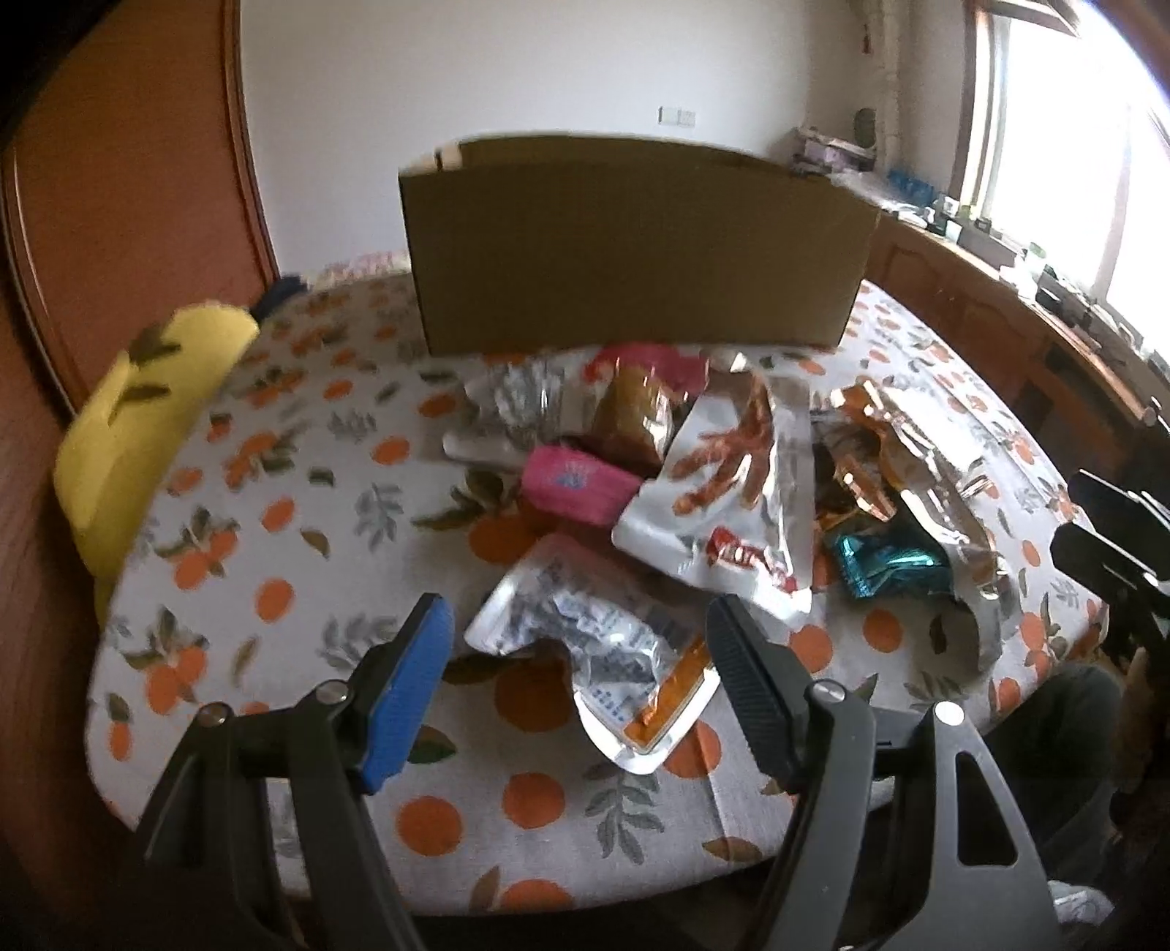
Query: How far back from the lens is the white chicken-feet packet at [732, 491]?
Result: 17.1 cm.
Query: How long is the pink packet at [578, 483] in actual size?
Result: 4.1 cm.
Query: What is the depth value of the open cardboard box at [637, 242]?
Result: 22.8 cm.
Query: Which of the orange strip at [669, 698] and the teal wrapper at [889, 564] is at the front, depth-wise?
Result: The orange strip.
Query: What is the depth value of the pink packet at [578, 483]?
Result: 16.7 cm.
